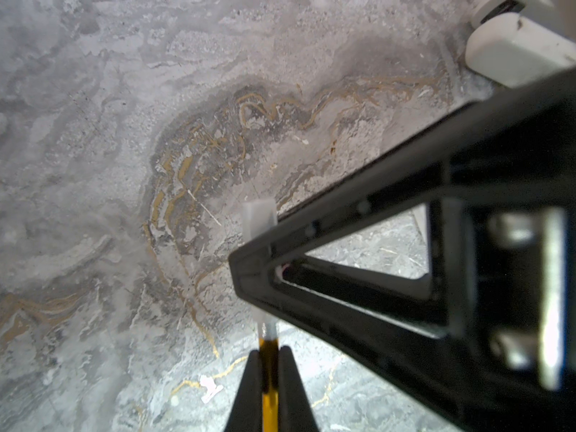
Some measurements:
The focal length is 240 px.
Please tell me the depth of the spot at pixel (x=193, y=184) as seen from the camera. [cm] 13 cm
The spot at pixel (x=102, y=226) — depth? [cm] 12 cm
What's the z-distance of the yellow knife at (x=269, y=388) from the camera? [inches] 3 in
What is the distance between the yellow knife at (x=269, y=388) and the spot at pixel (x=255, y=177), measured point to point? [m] 0.10 m
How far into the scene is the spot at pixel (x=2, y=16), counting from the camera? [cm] 11 cm
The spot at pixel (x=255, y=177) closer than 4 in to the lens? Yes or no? no
